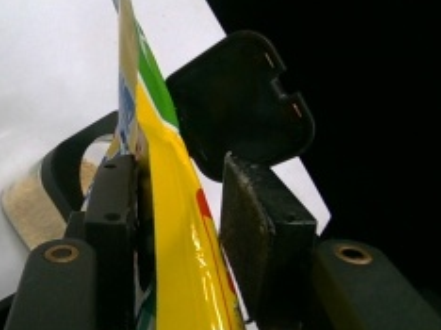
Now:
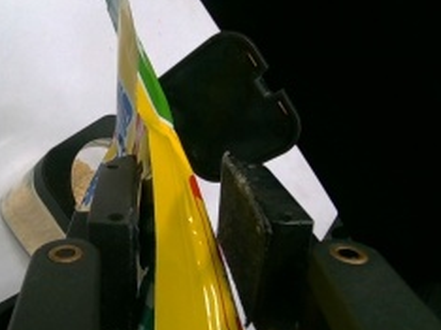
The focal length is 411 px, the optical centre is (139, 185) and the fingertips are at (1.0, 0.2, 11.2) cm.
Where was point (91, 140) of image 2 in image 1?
[100, 135]
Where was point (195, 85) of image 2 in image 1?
[207, 84]
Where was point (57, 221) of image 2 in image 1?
[63, 216]
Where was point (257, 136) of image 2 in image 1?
[269, 138]
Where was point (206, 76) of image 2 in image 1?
[220, 75]
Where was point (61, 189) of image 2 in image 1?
[70, 184]
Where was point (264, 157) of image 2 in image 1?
[277, 158]
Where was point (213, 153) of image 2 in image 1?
[223, 153]
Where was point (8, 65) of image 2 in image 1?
[12, 53]
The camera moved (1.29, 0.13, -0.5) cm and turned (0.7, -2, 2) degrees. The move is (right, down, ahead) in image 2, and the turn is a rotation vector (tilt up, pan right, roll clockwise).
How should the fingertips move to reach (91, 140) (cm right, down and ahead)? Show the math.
Same point in image 1: (100, 135)
Lens distortion: small
Corrected for the turn = (100, 135) rotated by (-0.7, 2, -2) degrees = (113, 141)
Disparity in x = 113 - 91 = 22 px
Pixels from centre = 113 - 139 = -26 px
Depth = (focal length * move right - pixels from centre * move ahead) / disparity = (411 * 1.29 - (-26) * (-0.5)) / 22 = (530.19 - 13) / 22 = 517.19 / 22 = 23.5 cm
Right of the camera = (x - centre x) * depth / focal length = (91 - 139) * 23.5 / 411 = -2.7 cm
Down from the camera = (y - centre y) * depth / focal length = (140 - 185) * 23.5 / 411 = -2.6 cm
From the fingertips = (right, down, depth) - fingertips = (-2.7, -2.6, 23.5) - (1.0, 0.2, 11.2) = (-3.7, -2.8, 12.3) cm
Between the fingers? no
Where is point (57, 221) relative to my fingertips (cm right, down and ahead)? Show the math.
Same point in image 1: (63, 216)
Lens distortion: small
Corrected for the turn = (63, 216) rotated by (-0.7, 2, -2) degrees = (79, 223)
Disparity in x = 79 - 57 = 22 px
Pixels from centre = 79 - 139 = -60 px
Depth = (focal length * move right - pixels from centre * move ahead) / disparity = (411 * 1.29 - (-60) * (-0.5)) / 22 = (530.19 - 30) / 22 = 500.19 / 22 = 22.7 cm
Right of the camera = (x - centre x) * depth / focal length = (57 - 139) * 22.7 / 411 = -4.5 cm
Down from the camera = (y - centre y) * depth / focal length = (221 - 185) * 22.7 / 411 = 2.0 cm
From the fingertips = (right, down, depth) - fingertips = (-4.5, 2.0, 22.7) - (1.0, 0.2, 11.2) = (-5.5, 1.8, 11.5) cm
Between the fingers? no
